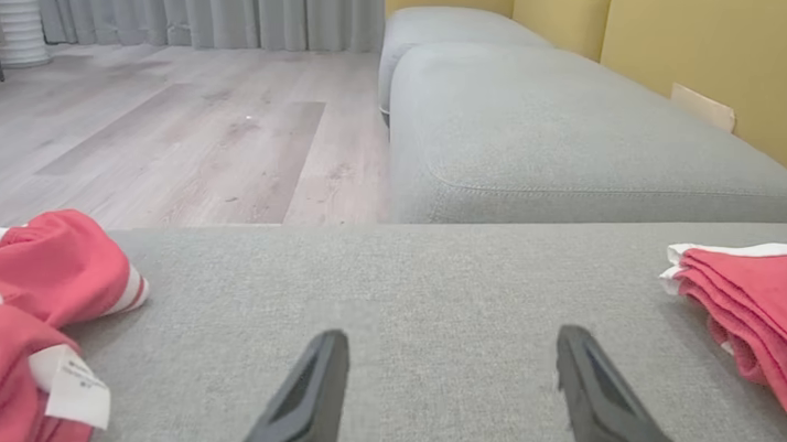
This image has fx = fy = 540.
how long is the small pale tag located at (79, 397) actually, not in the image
Estimated 3.6 cm.
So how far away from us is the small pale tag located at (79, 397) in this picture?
It's about 22.6 cm away.
